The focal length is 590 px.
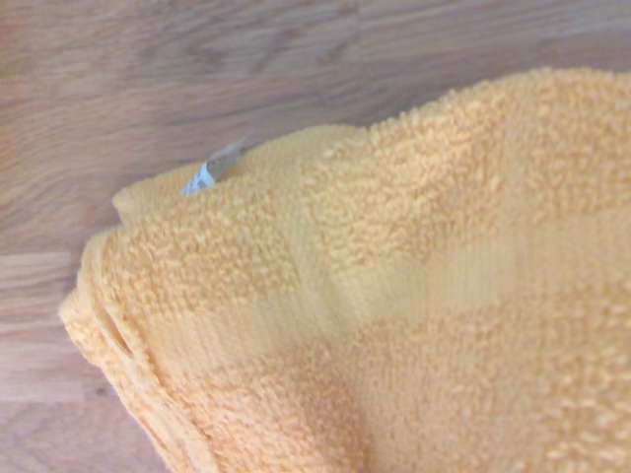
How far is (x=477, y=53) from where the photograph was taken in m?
0.169

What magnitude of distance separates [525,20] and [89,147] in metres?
0.138

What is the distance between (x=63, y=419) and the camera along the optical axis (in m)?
0.202

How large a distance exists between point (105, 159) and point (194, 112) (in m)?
0.034

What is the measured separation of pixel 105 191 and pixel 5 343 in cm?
6.4

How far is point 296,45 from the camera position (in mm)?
178

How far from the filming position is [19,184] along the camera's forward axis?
7.75 inches

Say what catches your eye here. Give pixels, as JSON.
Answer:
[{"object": "orange towel", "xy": [394, 296]}]

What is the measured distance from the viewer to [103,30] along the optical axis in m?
0.187

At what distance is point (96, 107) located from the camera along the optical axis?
0.623 ft

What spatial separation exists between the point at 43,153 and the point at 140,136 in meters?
0.034

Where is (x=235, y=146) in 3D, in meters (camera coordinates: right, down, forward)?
(-0.027, -0.029, 0.182)

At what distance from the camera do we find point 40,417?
0.203 metres

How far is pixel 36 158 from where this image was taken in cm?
19.5

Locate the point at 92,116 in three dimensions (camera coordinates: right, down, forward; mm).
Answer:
(-74, -39, 190)
